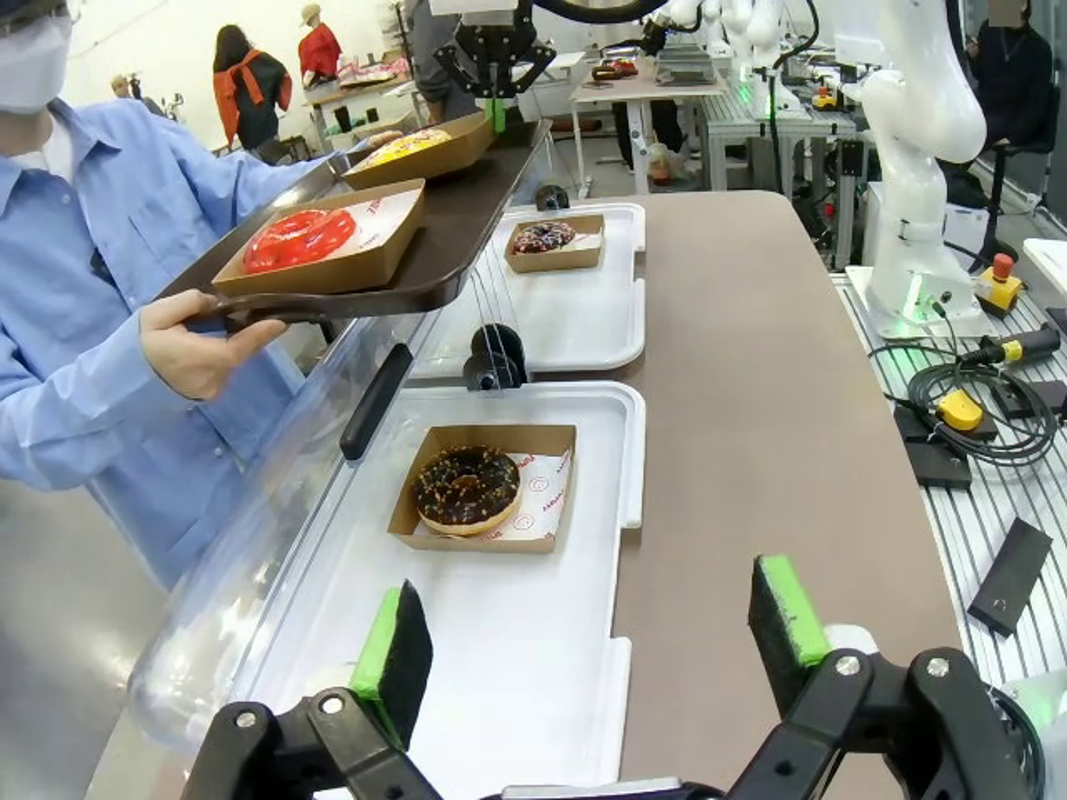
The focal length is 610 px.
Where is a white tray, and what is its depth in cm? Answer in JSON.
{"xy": [524, 707], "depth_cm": 37.2}
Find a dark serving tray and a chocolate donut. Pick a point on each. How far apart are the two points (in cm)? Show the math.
Dark serving tray: at (464, 200), depth ≈ 51.5 cm
Chocolate donut: at (469, 487), depth ≈ 51.2 cm
Offset across the image ≈ 25.2 cm
Depth offset = 51.5 − 51.2 = 0.3 cm
Straight-line distance = √(offset across the image² + depth offset²) = √(25.2² + 0.3²) = 25.2 cm
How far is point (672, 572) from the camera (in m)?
0.446
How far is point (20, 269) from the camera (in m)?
0.416
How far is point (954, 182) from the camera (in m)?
1.769
